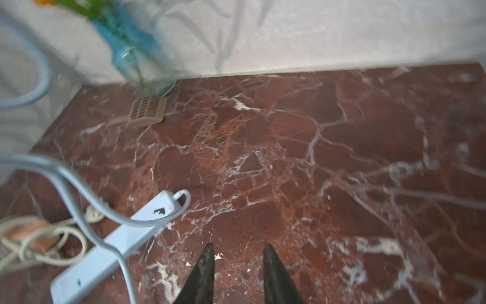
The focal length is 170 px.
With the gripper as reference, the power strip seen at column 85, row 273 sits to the left.
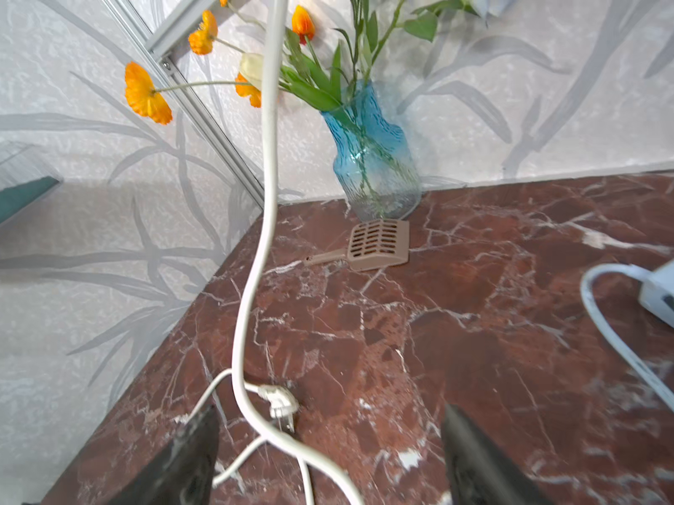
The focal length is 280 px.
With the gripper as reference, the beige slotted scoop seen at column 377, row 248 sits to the right.
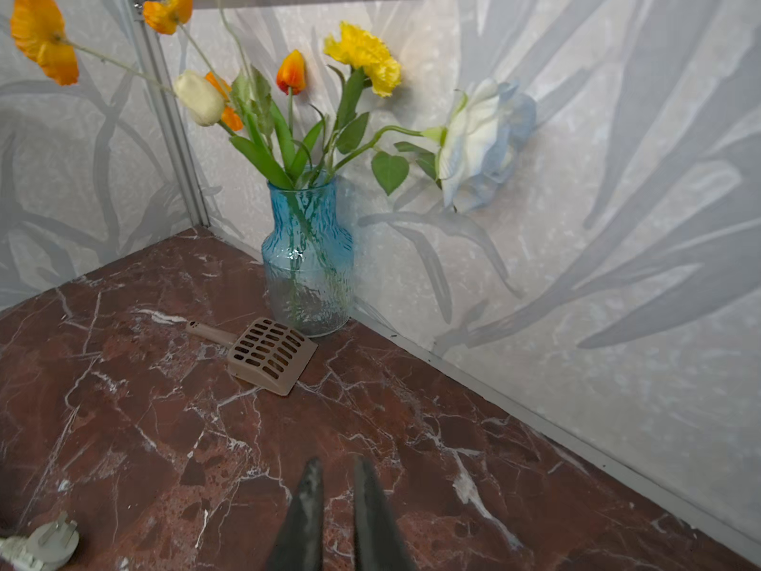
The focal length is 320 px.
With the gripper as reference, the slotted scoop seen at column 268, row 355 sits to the left.
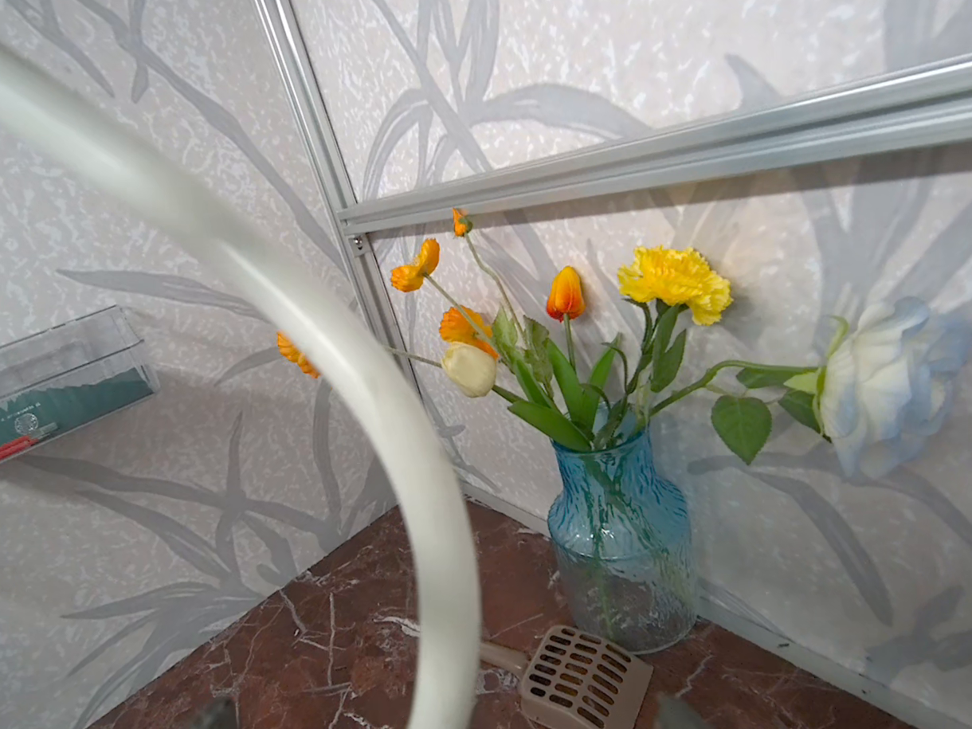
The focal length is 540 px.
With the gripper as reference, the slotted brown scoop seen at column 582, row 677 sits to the right.
